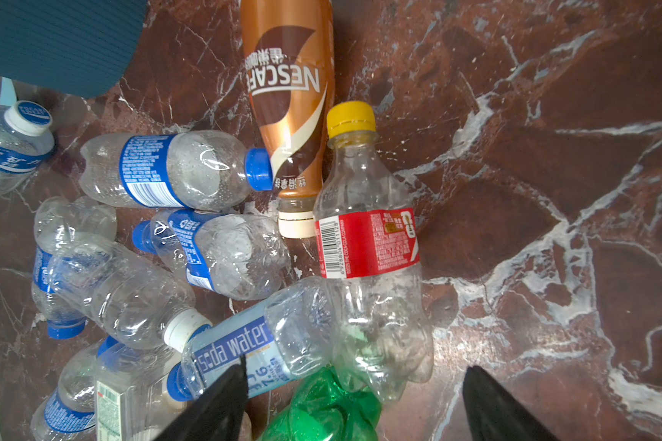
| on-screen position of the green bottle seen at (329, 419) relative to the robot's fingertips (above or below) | Below. |
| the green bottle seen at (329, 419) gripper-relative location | Left: 1 cm, down: 8 cm and forward: 3 cm. |
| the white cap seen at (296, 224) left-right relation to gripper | Left. |
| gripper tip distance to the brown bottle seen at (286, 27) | 17 cm. |
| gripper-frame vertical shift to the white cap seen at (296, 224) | Up: 1 cm. |
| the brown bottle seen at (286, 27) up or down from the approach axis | Up. |
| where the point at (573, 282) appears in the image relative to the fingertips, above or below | Above. |
